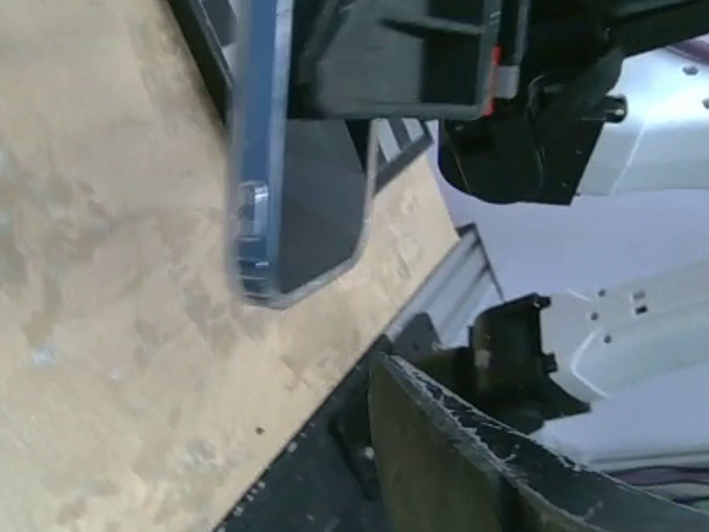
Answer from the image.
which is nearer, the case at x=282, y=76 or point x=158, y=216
Pretty sure it's the case at x=282, y=76.

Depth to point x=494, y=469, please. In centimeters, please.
The depth is 9.2 cm.

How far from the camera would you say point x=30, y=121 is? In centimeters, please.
Its depth is about 38.5 cm.

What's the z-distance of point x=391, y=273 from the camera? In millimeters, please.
Close to 702 mm.

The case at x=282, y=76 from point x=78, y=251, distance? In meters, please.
Straight line: 0.280 m.

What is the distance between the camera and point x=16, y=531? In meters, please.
Estimated at 0.325 m.

